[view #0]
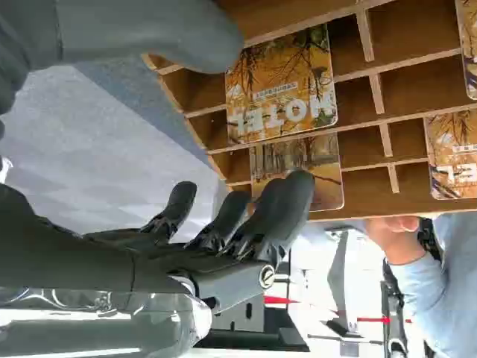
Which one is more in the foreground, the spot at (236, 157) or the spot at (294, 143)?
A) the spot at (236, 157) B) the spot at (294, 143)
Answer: B
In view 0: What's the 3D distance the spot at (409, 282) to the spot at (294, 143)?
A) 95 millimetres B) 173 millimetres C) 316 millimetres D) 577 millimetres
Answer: D
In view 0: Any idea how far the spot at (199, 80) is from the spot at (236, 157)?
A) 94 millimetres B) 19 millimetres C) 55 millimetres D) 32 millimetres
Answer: C
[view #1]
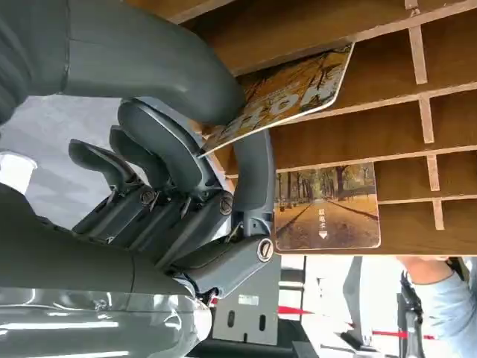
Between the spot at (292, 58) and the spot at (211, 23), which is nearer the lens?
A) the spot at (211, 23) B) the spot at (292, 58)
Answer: B
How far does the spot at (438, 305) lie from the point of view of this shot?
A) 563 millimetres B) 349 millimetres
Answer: A
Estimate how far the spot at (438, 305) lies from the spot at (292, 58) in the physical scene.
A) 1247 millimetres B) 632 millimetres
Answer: B
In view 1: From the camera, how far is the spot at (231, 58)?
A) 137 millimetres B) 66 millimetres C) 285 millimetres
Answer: A
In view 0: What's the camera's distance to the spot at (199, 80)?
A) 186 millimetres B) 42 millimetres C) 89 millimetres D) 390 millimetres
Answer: A
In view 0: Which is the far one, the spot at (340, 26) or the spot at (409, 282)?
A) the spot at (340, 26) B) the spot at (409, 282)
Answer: B
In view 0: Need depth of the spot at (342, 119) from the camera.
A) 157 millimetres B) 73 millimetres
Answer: A
